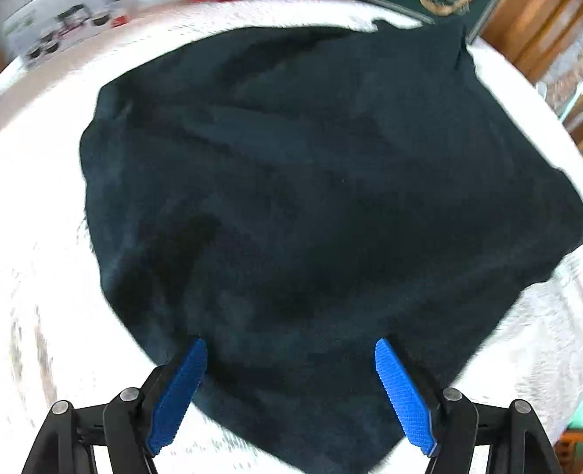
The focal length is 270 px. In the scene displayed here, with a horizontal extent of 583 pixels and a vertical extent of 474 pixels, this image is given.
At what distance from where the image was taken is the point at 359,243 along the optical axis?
0.494ft

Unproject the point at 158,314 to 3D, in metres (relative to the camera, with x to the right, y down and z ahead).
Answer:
(-0.069, 0.039, 0.123)

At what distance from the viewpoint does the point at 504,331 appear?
14.7cm

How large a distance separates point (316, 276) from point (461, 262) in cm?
10.1

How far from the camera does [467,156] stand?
193 millimetres

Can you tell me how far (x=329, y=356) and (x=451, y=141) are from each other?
0.201m

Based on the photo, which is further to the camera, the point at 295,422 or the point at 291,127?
the point at 291,127

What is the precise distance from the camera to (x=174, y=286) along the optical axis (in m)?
0.130

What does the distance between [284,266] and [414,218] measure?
0.089m

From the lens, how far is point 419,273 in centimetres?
14.8

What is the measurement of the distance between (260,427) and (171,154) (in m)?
0.169

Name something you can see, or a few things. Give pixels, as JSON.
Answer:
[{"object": "lace cloth", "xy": [23, 302]}]

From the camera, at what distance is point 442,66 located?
246 millimetres

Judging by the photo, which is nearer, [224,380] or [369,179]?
[224,380]

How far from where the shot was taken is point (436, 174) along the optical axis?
0.178 m

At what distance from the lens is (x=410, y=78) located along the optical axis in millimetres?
219

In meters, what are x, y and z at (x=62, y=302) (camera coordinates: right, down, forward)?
(-0.139, 0.035, 0.116)
